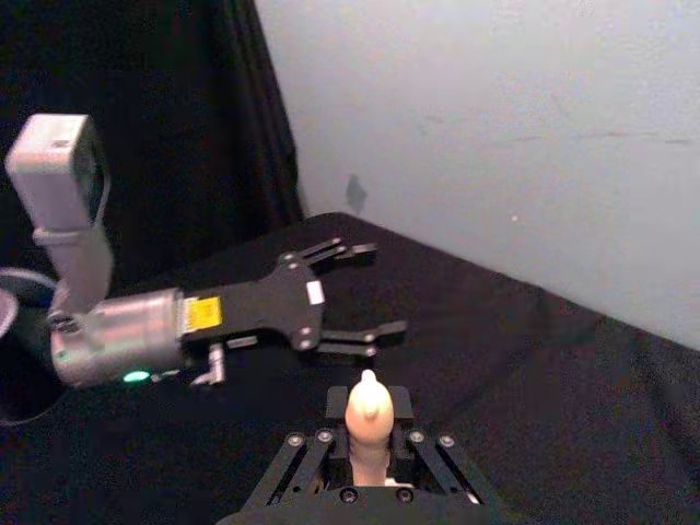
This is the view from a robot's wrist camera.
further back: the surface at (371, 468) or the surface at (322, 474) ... The surface at (371, 468).
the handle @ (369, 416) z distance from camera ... 13.2 cm.
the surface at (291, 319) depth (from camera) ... 28.7 cm.
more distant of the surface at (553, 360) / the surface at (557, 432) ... The surface at (553, 360).
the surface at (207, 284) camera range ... 64.5 cm.
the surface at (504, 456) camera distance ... 30.9 cm.
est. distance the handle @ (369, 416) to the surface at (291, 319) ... 16.1 cm.
